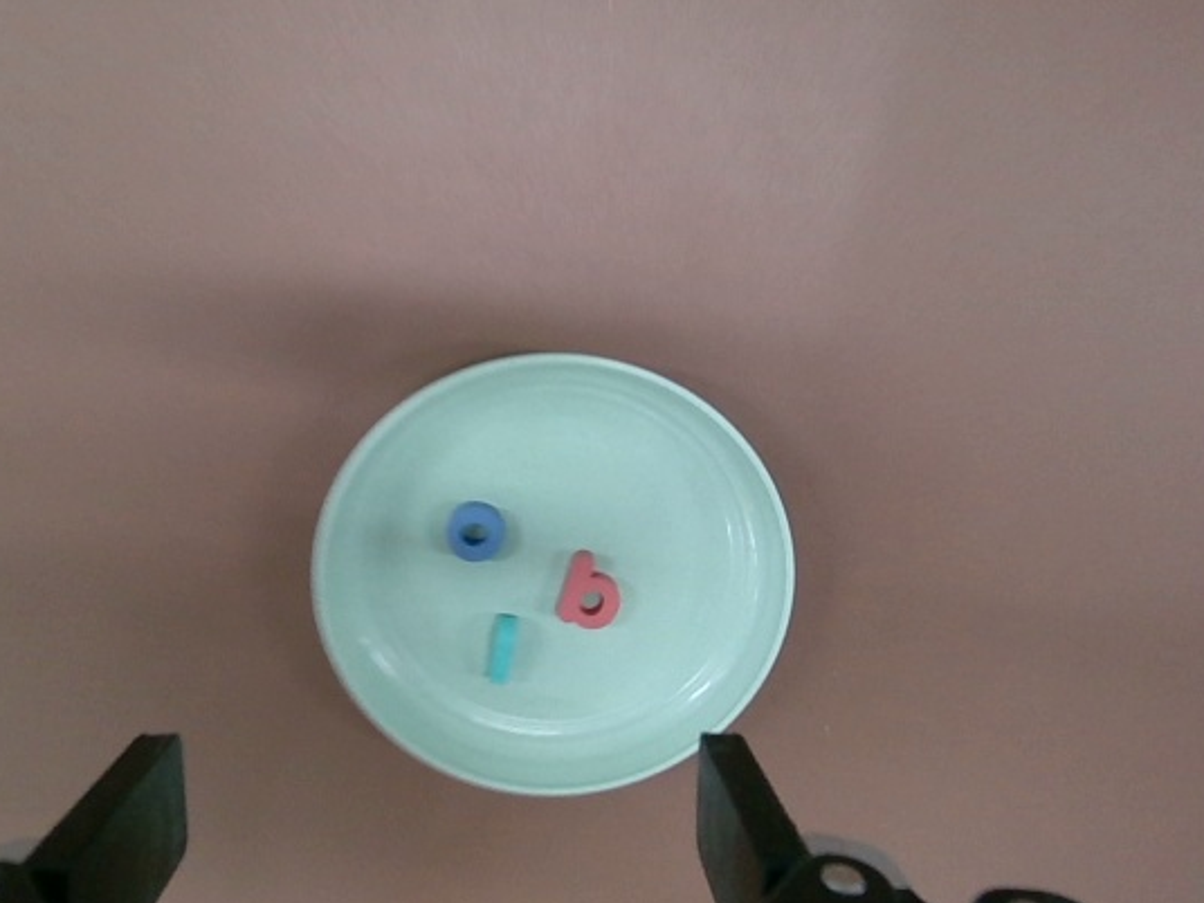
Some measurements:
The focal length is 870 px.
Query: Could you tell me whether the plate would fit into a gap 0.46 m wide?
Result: yes
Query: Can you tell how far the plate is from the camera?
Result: 0.362 m
